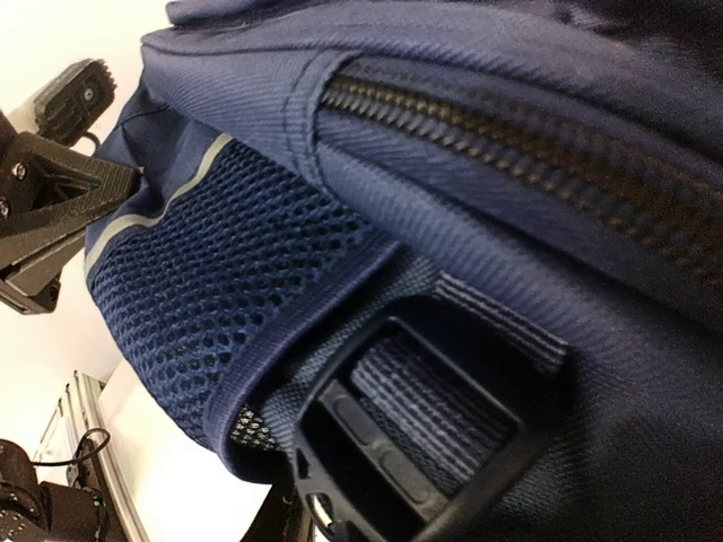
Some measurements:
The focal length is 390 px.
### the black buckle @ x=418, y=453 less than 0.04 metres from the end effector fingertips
no

